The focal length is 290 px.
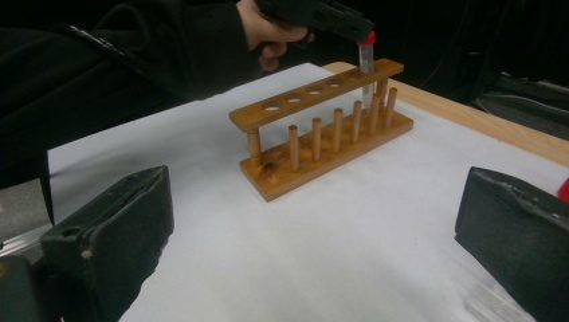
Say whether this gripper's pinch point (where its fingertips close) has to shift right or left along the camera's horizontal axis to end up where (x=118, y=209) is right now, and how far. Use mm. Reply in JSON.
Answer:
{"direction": "left", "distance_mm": 45}

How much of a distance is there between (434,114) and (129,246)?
0.510m

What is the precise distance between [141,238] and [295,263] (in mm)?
210

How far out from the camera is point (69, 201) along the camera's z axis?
342 mm

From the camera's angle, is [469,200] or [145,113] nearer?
[469,200]

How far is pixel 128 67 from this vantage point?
0.272 meters

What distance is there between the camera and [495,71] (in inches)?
62.98

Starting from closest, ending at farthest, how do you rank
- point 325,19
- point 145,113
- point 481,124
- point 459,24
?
1. point 325,19
2. point 481,124
3. point 145,113
4. point 459,24

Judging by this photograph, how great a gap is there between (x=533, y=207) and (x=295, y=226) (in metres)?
0.241

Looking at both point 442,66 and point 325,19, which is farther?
point 442,66

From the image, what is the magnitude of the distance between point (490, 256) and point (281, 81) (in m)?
0.539

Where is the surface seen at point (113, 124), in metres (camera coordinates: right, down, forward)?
(-0.287, -0.061, 0.489)

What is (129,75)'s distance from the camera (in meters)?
0.280

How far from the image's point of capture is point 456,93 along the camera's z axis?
1.526m

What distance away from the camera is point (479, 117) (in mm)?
463

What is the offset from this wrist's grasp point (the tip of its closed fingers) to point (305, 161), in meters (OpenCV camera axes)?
(0.017, -0.005, 0.237)

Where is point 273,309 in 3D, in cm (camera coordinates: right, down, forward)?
(-0.9, 11.8, 23.1)

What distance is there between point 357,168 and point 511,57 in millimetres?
2027

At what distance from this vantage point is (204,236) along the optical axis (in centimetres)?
29.2

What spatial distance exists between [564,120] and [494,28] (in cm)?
61.5

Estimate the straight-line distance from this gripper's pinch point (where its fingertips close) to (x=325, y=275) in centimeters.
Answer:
16.8

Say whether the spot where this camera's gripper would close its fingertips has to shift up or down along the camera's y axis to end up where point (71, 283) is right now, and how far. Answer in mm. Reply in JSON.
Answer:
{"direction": "down", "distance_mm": 17}

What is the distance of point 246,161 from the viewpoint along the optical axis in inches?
14.03

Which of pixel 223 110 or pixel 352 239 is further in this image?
pixel 223 110

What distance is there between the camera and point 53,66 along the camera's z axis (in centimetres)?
25.1

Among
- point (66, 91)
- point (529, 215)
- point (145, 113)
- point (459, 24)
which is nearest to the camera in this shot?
point (529, 215)

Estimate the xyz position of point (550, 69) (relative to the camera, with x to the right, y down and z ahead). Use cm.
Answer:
(155.0, -53.1, 168.6)
